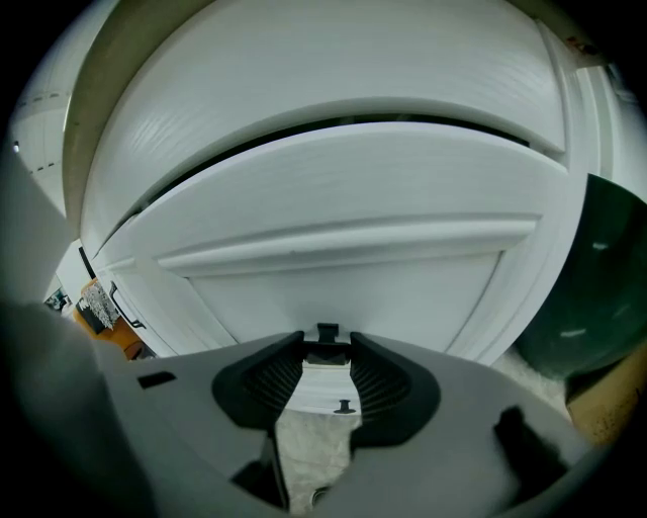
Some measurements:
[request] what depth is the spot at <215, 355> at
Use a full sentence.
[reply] Measured from the camera, the spot at <215, 355> is 5.7 centimeters away.
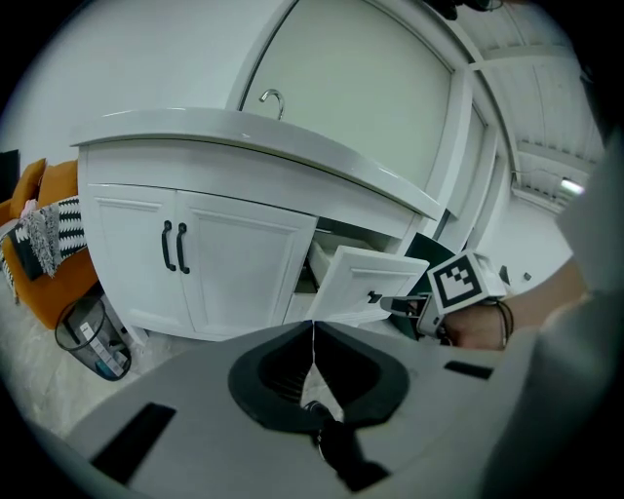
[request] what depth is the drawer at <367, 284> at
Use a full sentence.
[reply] Measured from the camera, the drawer at <367, 284> is 29.0 centimeters away.
